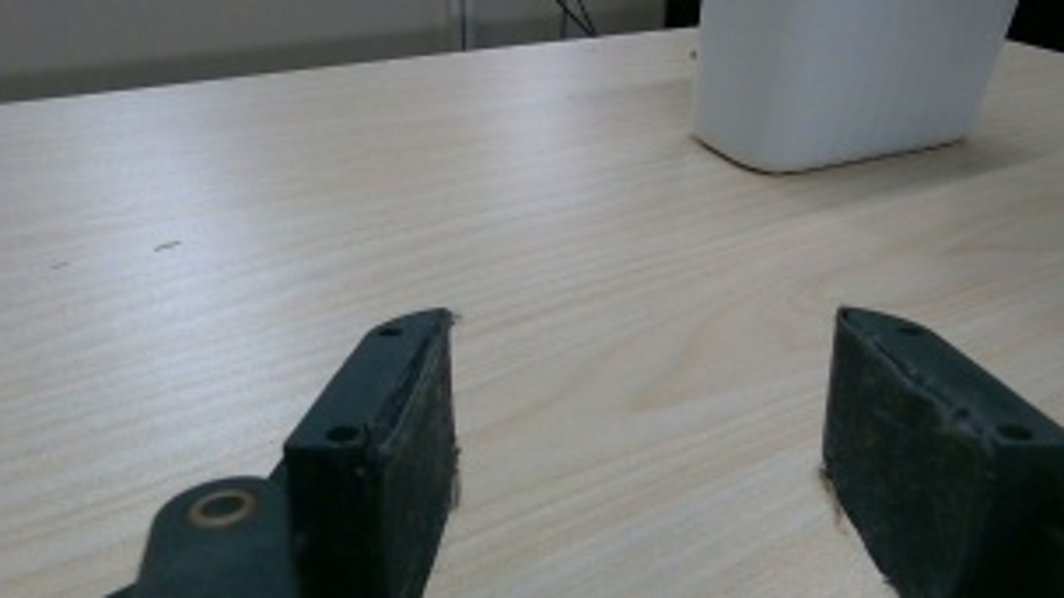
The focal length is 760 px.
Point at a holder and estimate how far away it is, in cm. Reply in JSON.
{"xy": [862, 22], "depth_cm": 30.3}
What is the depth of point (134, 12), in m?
1.315
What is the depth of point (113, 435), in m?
0.181
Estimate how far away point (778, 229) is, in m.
0.294
